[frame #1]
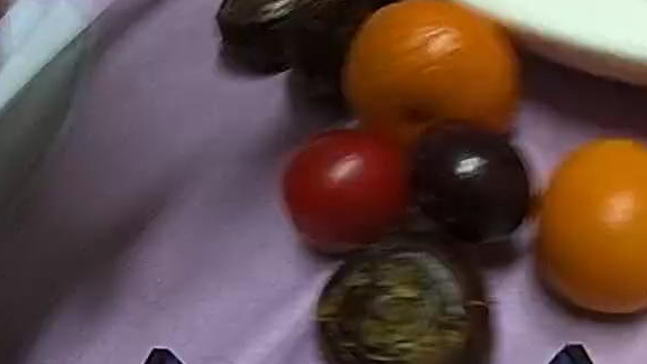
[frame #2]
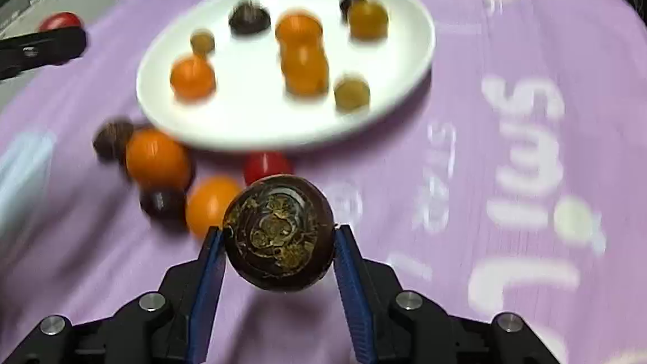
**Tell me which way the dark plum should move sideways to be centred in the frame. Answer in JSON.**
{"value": "right"}

